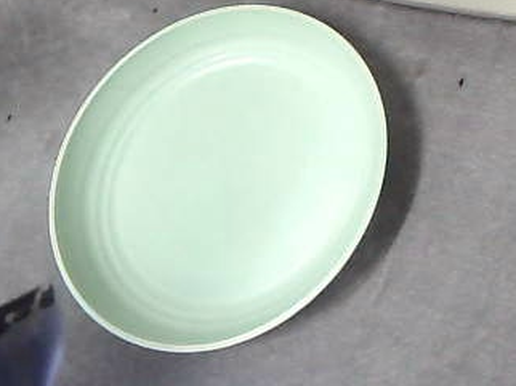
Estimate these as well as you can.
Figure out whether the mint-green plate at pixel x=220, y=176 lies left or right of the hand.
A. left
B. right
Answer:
A.
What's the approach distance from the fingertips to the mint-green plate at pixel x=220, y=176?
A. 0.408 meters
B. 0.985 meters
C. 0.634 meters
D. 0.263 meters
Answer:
D.
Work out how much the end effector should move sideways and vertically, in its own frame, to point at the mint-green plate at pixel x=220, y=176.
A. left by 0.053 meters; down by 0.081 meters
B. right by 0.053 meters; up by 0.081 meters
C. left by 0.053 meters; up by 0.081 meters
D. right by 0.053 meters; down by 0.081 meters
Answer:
A.
